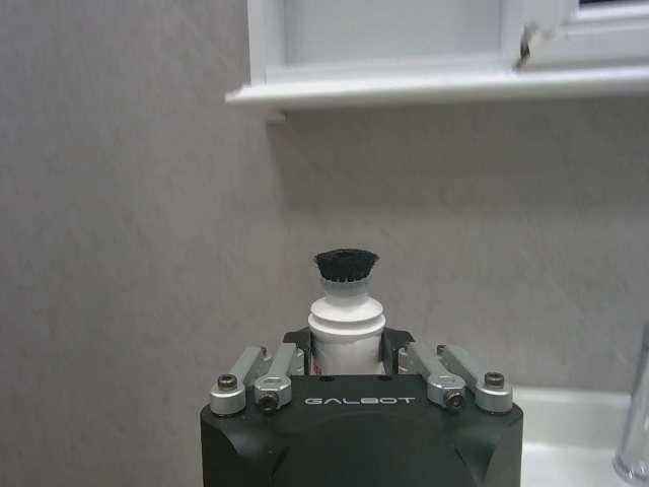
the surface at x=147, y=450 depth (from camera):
69.5 centimetres
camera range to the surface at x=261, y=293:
60.0 centimetres
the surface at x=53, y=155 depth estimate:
62.8 centimetres
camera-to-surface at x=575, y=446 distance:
52.2 centimetres
